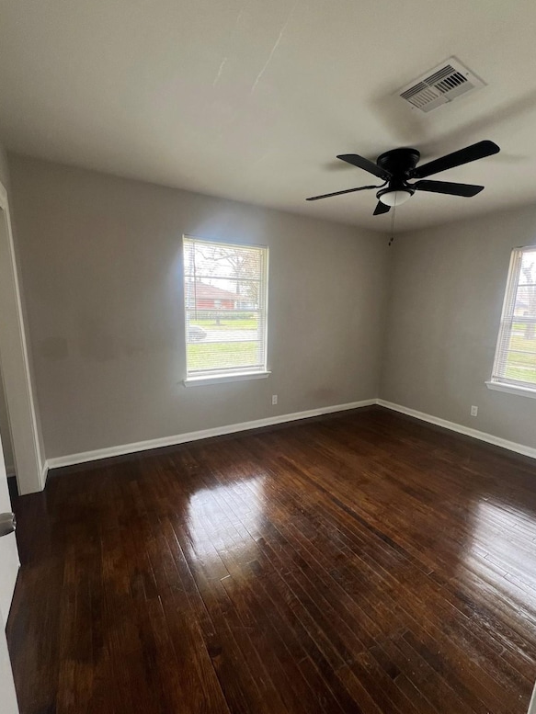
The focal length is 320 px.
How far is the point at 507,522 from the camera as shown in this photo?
2234 millimetres

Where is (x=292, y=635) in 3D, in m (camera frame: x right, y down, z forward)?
(0.12, 1.30, 1.42)

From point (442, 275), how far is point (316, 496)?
328 cm

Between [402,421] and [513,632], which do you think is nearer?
[513,632]

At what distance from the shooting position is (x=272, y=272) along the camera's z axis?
3.78 meters

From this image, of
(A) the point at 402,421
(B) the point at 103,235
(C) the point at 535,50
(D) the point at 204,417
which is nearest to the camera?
(C) the point at 535,50

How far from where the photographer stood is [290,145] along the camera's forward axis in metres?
2.27

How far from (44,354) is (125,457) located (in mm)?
1193

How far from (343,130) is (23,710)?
3.21 meters

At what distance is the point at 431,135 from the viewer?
81.5 inches

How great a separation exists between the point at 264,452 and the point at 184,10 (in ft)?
10.2

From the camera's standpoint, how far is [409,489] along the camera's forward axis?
2.65m

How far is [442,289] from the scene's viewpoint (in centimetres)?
411

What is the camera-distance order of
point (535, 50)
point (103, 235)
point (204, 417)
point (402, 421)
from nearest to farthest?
point (535, 50)
point (103, 235)
point (204, 417)
point (402, 421)

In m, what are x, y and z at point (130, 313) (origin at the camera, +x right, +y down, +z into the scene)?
(-1.31, -0.40, 3.06)

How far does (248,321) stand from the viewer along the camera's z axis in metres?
3.74

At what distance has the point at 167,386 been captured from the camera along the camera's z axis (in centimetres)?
332

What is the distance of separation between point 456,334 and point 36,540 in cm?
458

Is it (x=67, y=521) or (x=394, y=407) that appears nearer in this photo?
(x=67, y=521)

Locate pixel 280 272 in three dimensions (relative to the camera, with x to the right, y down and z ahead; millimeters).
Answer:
(157, -1005, 3843)

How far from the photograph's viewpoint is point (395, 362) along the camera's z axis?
4762mm

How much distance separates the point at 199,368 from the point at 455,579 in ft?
9.21

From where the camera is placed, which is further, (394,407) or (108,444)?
(394,407)
